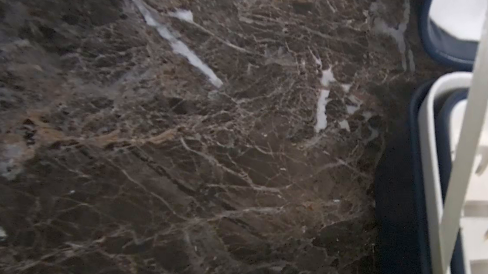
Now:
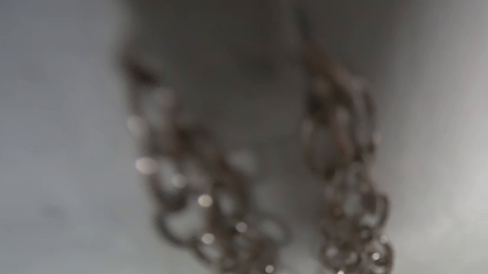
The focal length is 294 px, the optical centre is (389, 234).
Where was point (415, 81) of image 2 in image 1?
out of view
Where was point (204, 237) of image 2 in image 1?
out of view
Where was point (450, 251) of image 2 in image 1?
out of view
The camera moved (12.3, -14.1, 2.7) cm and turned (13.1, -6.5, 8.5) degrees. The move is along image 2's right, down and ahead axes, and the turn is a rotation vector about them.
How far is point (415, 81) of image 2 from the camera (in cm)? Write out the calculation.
Same point in image 1: out of view, so can't triangulate
Depth ≈ 3.8 cm
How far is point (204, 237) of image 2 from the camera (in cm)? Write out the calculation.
Same point in image 1: out of view, so can't triangulate
Depth ≈ 4.6 cm
